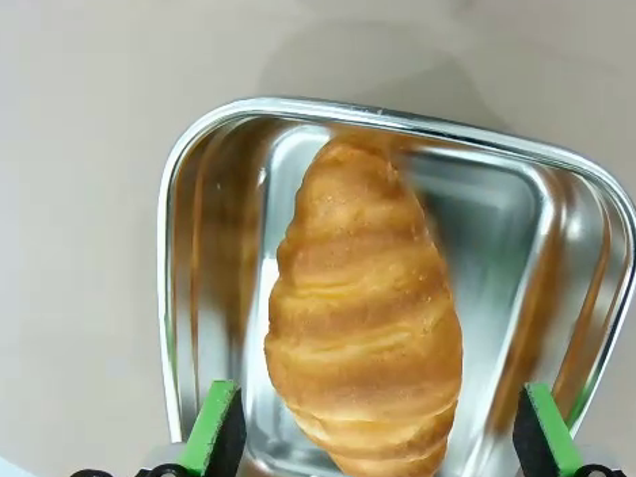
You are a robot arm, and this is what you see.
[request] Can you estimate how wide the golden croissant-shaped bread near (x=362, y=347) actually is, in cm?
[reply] About 6.2 cm
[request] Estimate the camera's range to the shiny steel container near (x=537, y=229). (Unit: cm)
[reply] About 16.9 cm
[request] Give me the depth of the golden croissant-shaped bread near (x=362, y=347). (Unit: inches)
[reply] About 5.7 in
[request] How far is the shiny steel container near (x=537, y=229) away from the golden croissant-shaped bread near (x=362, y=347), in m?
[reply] About 0.074 m
